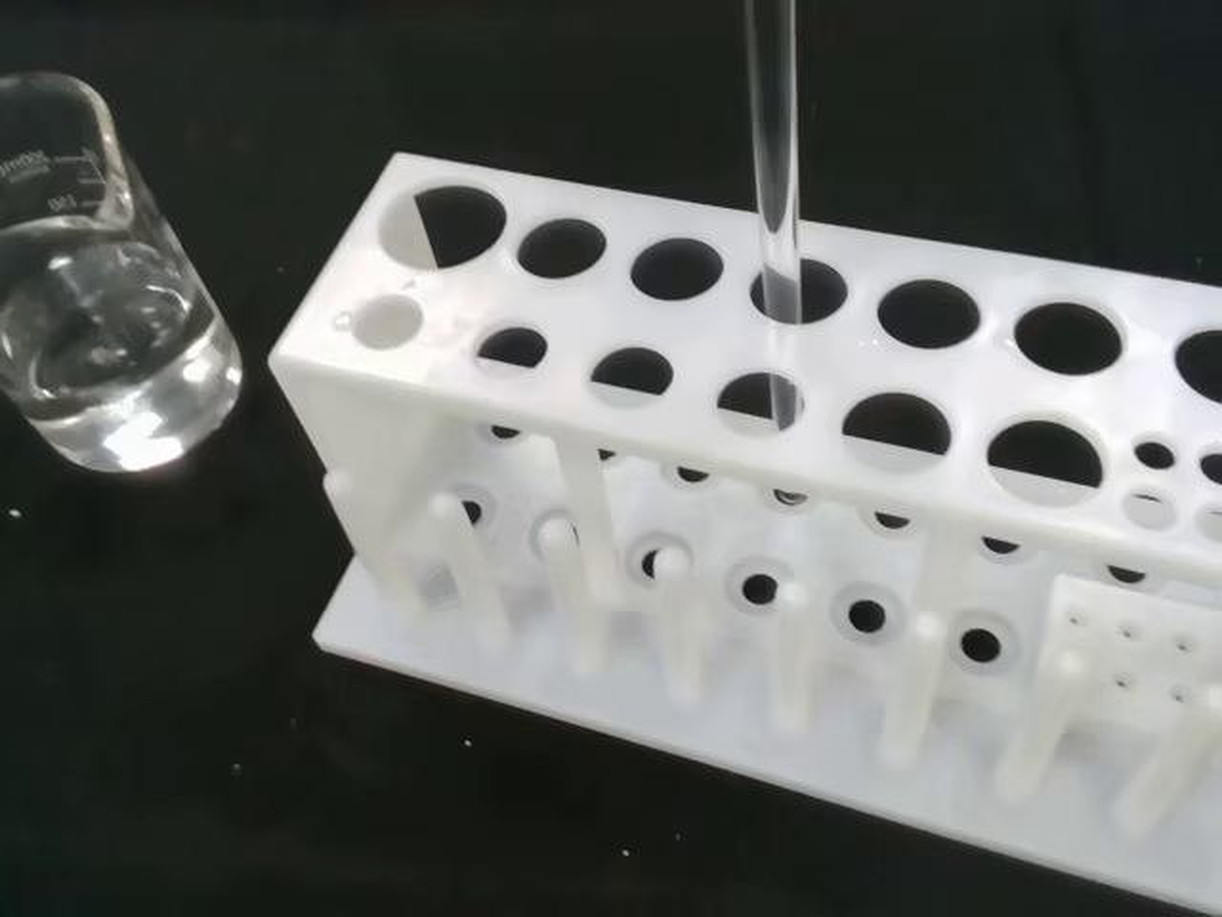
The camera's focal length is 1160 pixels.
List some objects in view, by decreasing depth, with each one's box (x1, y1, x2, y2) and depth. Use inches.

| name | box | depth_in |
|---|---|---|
| glass beaker | [0, 73, 242, 472] | 12.9 |
| white test tube rack | [271, 155, 1222, 911] | 9.2 |
| clear glass rod | [745, 0, 800, 430] | 8.4 |

